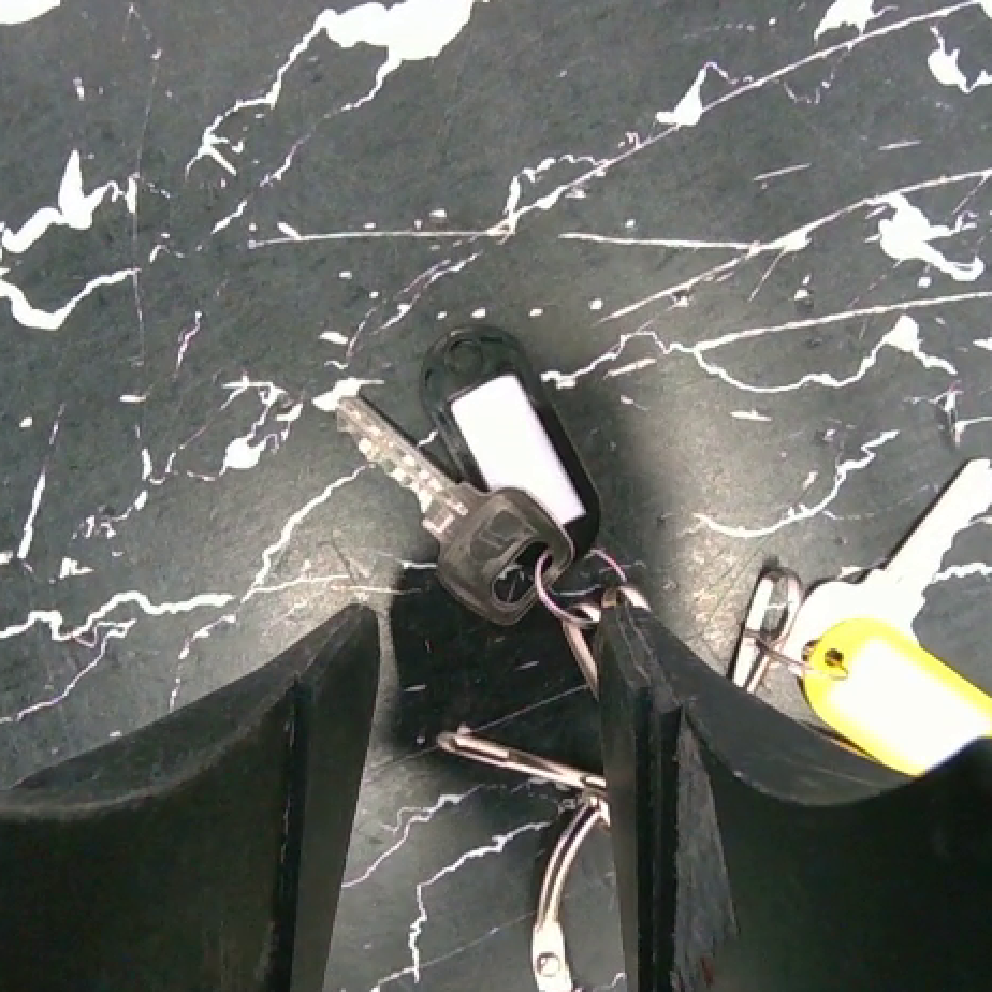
Would nudging the yellow tag at (881, 692) a little to the right in the camera's view make the gap between the yellow tag at (881, 692) and the gripper larger or smaller?
Answer: larger
Sliding the key at (490, 535) straight sideways in the image until it meets the yellow tag at (881, 692), which direction would it travel: right or left?
Answer: right
